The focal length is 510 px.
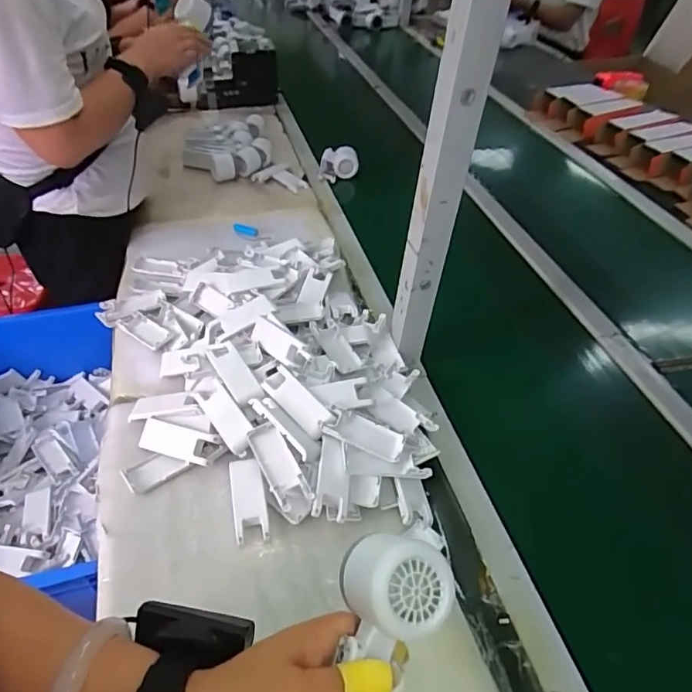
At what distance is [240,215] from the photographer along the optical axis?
1.034 metres

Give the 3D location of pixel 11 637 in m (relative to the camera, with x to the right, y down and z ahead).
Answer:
(-0.190, 0.166, 0.262)

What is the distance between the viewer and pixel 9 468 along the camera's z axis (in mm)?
787

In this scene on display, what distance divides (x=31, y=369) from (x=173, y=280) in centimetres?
34.5

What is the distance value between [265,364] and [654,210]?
3.495 ft

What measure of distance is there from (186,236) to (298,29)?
1870 millimetres

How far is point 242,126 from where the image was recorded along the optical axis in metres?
1.264

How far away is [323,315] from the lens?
0.765 metres

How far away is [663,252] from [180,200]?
1.085m

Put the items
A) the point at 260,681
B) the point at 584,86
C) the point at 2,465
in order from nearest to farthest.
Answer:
the point at 260,681 < the point at 2,465 < the point at 584,86

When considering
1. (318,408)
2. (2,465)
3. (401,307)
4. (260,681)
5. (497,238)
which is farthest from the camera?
(497,238)

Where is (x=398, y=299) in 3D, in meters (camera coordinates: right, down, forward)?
(0.067, -0.062, 0.709)

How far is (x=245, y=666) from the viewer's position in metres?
0.260

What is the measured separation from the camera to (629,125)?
1.449 meters

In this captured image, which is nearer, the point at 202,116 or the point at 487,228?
the point at 487,228

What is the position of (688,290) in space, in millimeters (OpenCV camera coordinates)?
(727, -116, 1189)

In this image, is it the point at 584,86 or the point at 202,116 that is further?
the point at 584,86

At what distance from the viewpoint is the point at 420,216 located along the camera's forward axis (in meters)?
0.633

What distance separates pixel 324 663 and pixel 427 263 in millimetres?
489

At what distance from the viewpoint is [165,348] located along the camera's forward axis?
2.319 ft

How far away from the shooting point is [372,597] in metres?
0.300

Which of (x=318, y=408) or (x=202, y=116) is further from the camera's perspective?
(x=202, y=116)

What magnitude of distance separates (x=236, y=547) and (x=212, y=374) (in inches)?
8.52
